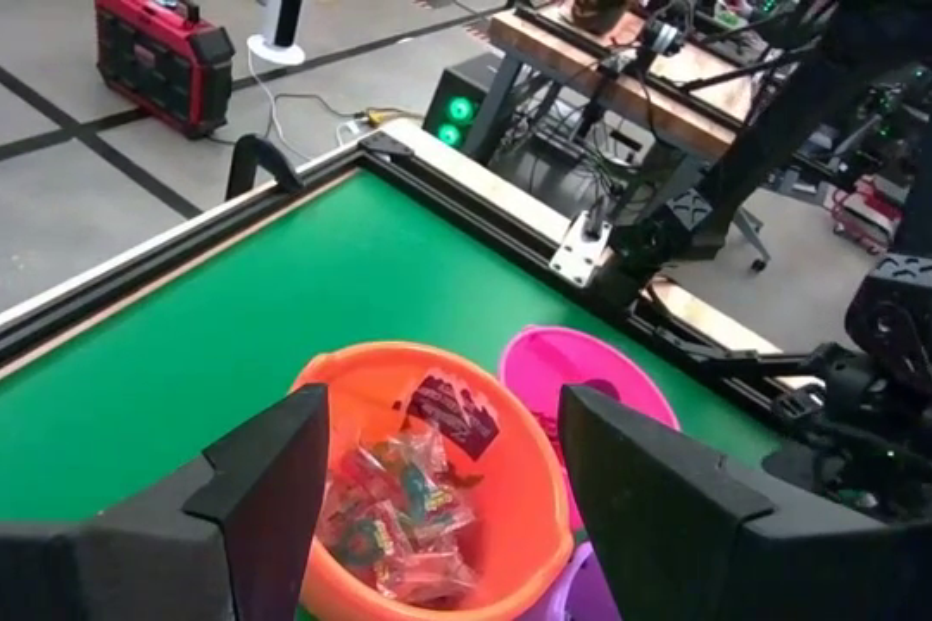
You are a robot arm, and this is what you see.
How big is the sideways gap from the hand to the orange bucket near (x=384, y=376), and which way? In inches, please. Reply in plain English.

The arm's lateral step to align the jaws with the orange bucket near (x=384, y=376) is 0.9 in left.

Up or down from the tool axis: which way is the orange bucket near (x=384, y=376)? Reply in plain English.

For pointing at the orange bucket near (x=384, y=376), the required vertical shift in the tool frame is down.

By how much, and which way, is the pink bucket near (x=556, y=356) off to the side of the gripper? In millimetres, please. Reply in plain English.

In the left-right direction, the pink bucket near (x=556, y=356) is displaced from the claw by 118 mm right.

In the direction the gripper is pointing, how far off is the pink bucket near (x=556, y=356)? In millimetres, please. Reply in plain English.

Looking down the gripper's axis, the fingertips are behind the pink bucket near (x=556, y=356) by 328 mm.

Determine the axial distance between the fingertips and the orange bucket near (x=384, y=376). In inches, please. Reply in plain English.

The approach depth from the fingertips to the orange bucket near (x=384, y=376) is about 9.1 in.

